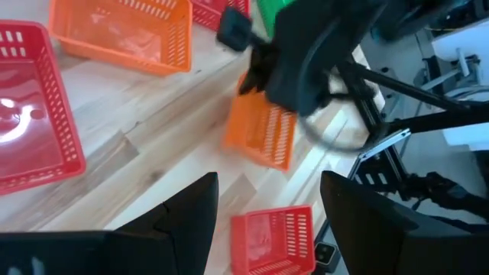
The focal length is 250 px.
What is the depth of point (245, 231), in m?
0.381
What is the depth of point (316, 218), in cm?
55.0
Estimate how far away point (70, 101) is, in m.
0.293
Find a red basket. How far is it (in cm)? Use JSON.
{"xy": [272, 240], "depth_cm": 45.7}
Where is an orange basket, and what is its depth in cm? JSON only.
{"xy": [130, 33], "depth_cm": 34.9}
